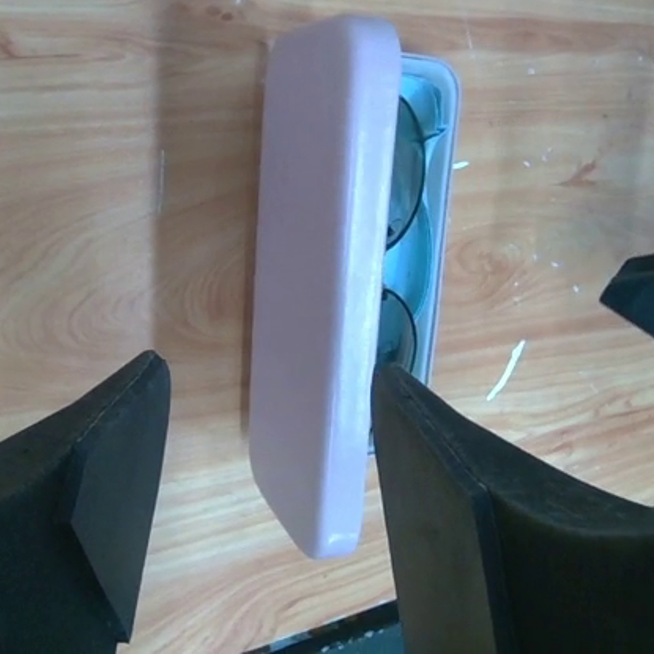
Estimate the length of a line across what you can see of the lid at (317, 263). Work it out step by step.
Physical span ≈ 15.4 cm
Opposite edges: (294, 539), (338, 18)
Span in the image = √((338 - 294)² + (539 - 18)²) = 523 px
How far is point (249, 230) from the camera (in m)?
0.260
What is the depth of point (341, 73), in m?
0.177
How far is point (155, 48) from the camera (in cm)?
23.1
